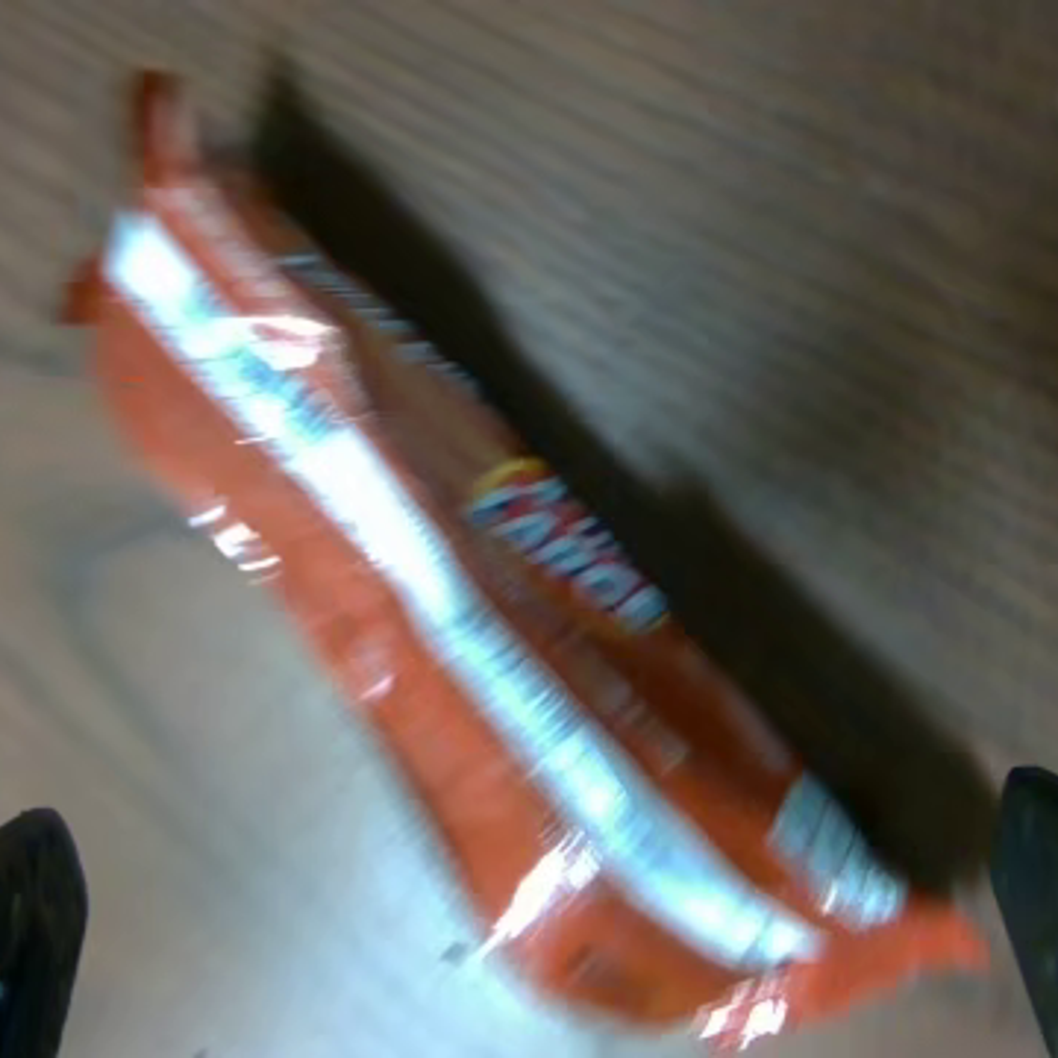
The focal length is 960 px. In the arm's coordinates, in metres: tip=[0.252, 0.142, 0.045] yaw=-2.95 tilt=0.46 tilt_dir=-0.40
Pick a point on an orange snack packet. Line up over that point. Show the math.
Orange snack packet: pixel (686, 897)
Where the gripper would land: (595, 765)
Error right in the picture ≈ 0.012 m
Error up in the picture ≈ -0.016 m
Picture right, in the arm's axes = (cos(yaw), sin(yaw)) = (cos(-2.95), sin(-2.95)) = (-0.982, -0.190)
Picture up, in the arm's axes = (-sin(yaw), cos(yaw)) = (0.190, -0.982)
Move = error right × picture right + error up × picture up = 0.012 × (-0.982, -0.190) + (-0.016) × (0.190, -0.982) = (-0.015, 0.013) m
New position = tip + move = (0.252, 0.142) + (-0.015, 0.013) = (0.237, 0.155) m
Distance to move = √((-0.015)² + 0.013²) = 0.01985 m
Already lined up (within 0.02 m)? 0.01985 < 0.02, so yes
